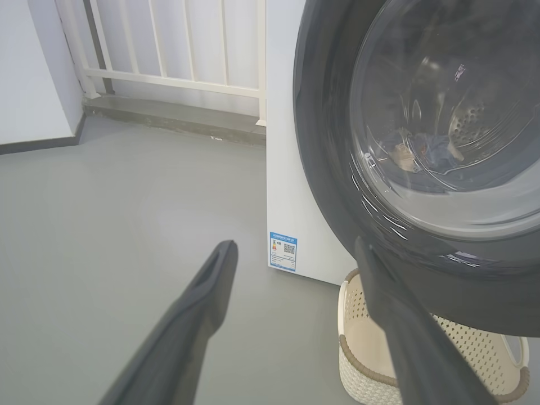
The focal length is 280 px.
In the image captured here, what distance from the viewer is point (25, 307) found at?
661 mm

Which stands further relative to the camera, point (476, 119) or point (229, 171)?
point (229, 171)

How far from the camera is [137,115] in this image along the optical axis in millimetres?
1632

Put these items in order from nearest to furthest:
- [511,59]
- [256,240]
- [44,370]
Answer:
[511,59] < [44,370] < [256,240]

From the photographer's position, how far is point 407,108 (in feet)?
1.39

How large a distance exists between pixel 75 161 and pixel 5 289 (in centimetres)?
77.7

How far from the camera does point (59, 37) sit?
150.0 cm

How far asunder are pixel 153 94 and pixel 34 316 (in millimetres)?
1390

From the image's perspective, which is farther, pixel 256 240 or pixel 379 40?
pixel 256 240

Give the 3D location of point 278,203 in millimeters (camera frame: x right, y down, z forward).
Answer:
(22, 3, 605)

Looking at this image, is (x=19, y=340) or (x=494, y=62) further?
(x=19, y=340)

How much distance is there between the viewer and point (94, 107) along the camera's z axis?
170.1 cm

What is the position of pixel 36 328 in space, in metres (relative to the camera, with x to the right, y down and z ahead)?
(-0.491, 0.266, 0.612)

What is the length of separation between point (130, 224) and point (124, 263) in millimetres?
185

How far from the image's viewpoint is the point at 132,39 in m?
1.51

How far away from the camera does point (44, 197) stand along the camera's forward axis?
3.515ft

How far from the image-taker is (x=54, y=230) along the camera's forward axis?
2.964 ft

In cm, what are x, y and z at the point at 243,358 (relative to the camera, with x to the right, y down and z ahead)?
(-5.0, 30.8, 53.6)

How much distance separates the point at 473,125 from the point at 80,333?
838 millimetres

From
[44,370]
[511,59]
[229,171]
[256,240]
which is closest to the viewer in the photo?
[511,59]

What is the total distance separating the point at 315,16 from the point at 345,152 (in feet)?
0.67

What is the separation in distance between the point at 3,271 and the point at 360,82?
38.13 inches

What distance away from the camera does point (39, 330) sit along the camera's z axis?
0.61m
